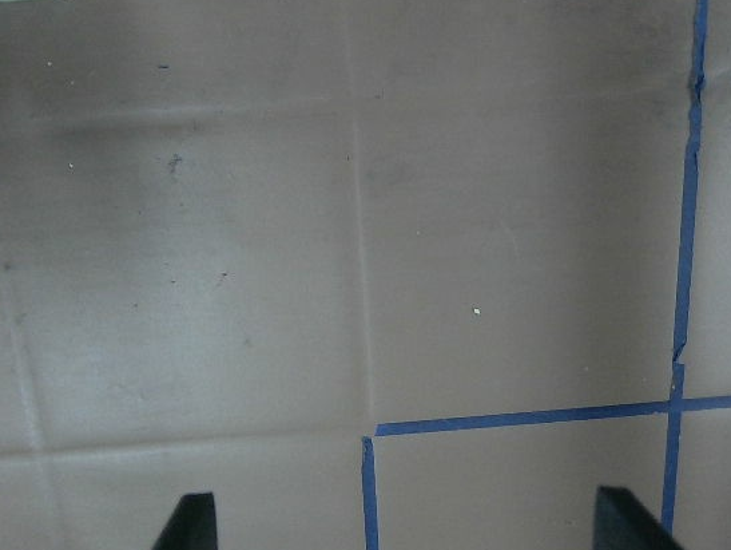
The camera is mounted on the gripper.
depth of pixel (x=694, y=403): 47.7cm
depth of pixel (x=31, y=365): 44.0cm
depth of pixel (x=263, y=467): 47.0cm
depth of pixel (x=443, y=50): 40.6cm
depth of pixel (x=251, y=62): 40.1cm
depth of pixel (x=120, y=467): 46.3cm
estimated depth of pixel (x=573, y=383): 46.8cm
